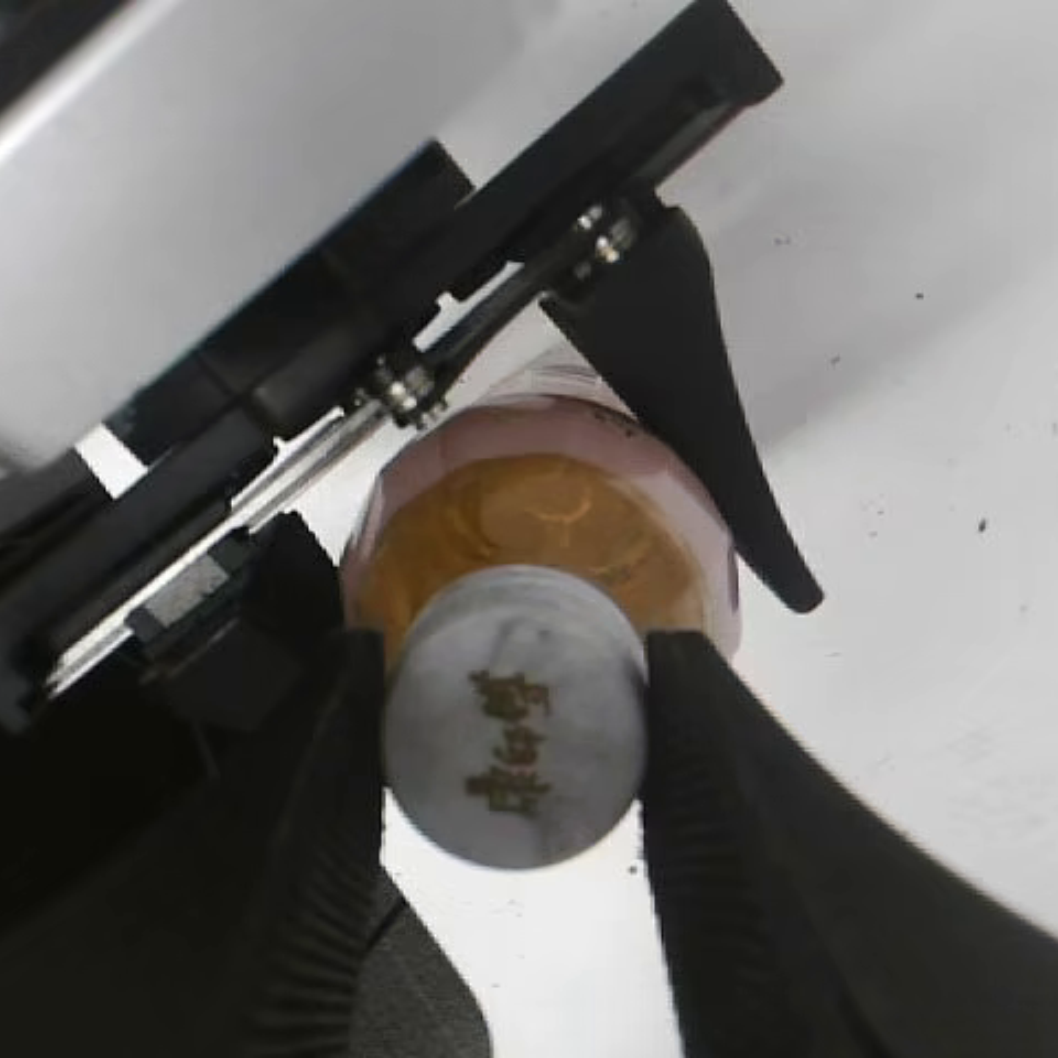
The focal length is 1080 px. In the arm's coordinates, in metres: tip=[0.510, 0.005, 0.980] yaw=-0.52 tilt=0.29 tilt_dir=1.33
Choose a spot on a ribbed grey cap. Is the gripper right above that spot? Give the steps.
Ribbed grey cap: at (514, 748)
Spot straight below the gripper: (519, 714)
Error right in the picture ≈ 0.000 m
Error up in the picture ≈ -0.001 m
Picture right, in the arm's axes = (cos(yaw), sin(yaw)) = (cos(-0.52), sin(-0.52)) = (0.868, -0.497)
Picture up, in the arm's axes = (-sin(yaw), cos(yaw)) = (0.497, 0.868)
Move = error right · picture right + error up · picture up = 0.000 · (0.868, -0.497) + (-0.001) · (0.497, 0.868) = (0.000, -0.001) m
Goal = tip + move = (0.510, 0.005) + (0.000, -0.001) = (0.510, 0.004) m
Distance to move = √(0.000² + (-0.001)²) = 0.001 m
Lined up (within 0.02 m)? 0.001 < 0.02, so yes
